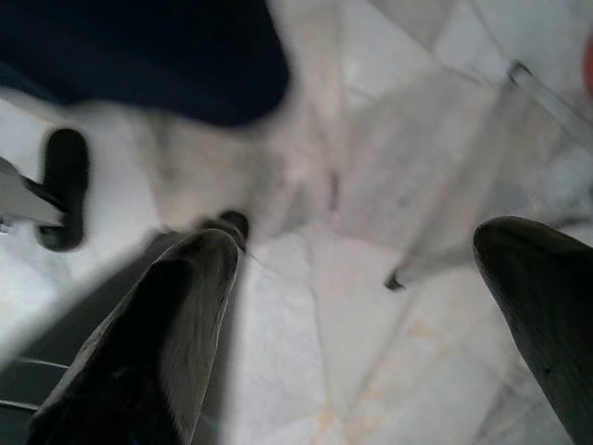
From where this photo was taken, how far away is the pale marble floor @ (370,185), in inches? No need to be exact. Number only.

24

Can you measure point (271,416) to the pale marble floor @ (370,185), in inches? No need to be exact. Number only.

17

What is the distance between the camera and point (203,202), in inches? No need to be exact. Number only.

23

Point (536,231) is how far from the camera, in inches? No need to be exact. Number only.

3

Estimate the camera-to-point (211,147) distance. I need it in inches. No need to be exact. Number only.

22

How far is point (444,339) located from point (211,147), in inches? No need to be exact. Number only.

21

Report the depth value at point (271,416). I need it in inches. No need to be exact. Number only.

26

